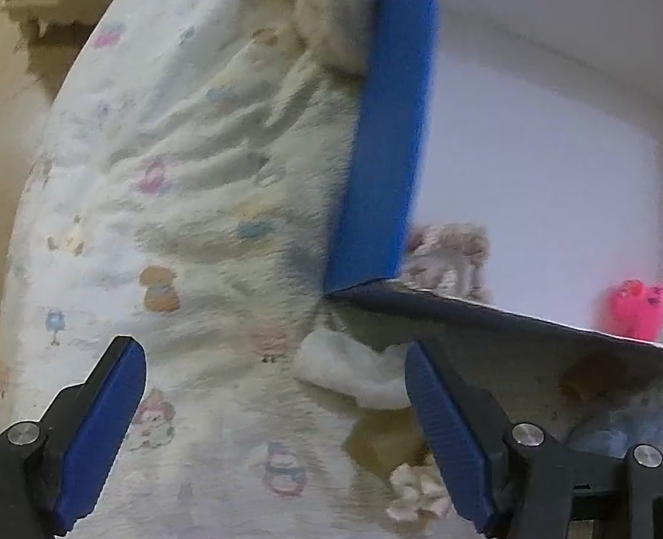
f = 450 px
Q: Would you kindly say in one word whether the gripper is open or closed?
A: Open
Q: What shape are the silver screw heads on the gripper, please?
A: Round, like small discs
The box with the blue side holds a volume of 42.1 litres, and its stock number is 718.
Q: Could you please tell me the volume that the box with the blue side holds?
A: The box with the blue side holds 42.1 litres.
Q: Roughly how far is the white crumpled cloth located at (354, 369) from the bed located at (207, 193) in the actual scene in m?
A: 0.128 m
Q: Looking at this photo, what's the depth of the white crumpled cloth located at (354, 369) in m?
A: 0.206 m
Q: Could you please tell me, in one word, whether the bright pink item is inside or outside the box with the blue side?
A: Inside
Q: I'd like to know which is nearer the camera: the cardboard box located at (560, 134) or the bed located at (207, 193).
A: The bed
